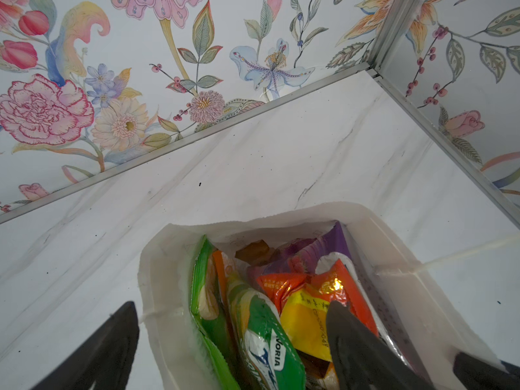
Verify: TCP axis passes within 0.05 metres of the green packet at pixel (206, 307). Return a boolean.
False

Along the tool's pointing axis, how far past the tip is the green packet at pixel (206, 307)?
Looks like 2.9 inches.

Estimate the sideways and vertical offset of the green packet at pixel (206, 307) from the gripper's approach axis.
The gripper should go 1.0 inches to the left and 3.8 inches down.

